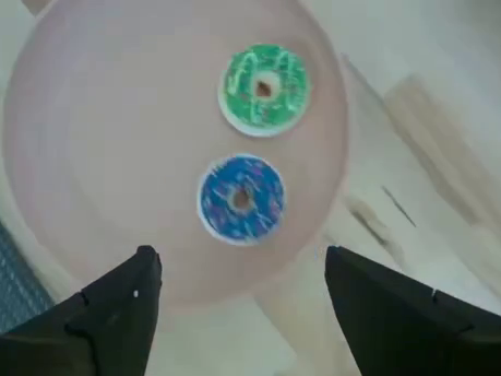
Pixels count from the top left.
**With the gripper at the image centre, which of its sides is less likely to bump the pink plate seen at (118, 131), right or left?**
right

**If the pink plate seen at (118, 131) were shoved to the left across the picture, would it head toward the edge or the middle?**
the edge

